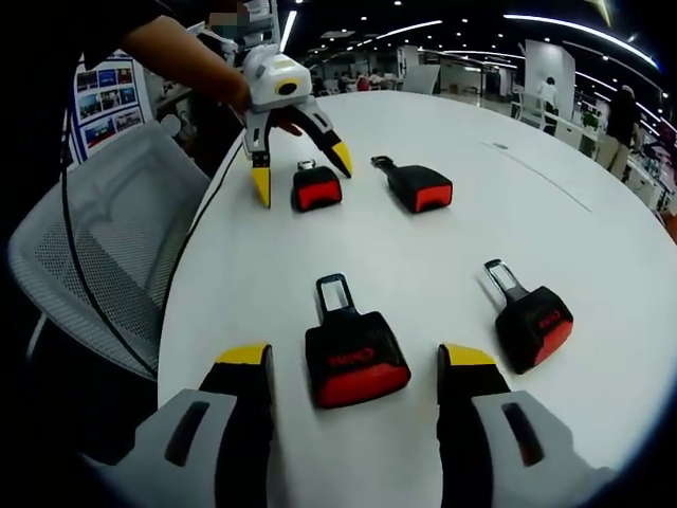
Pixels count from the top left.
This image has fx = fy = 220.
Operator: What depth does the camera see the spot at <195, 248> at (inches)?
Robot: 9.0 in.
Operator: What depth does the camera see the spot at <302, 149> at (inches)?
Robot: 16.9 in.
Operator: What depth does the camera see the spot at <313, 234> at (inches)?
Robot: 8.6 in.
Operator: What depth does the camera see the spot at <253, 292> at (inches)?
Robot: 6.8 in.
Operator: What depth does the camera see the spot at <223, 166> at (inches)?
Robot: 17.3 in.
Operator: What depth does the camera see the spot at <185, 211> at (inches)?
Robot: 13.0 in.
Operator: Depth of the spot at <476, 103> from the viewer (inches)?
Robot: 157.6 in.
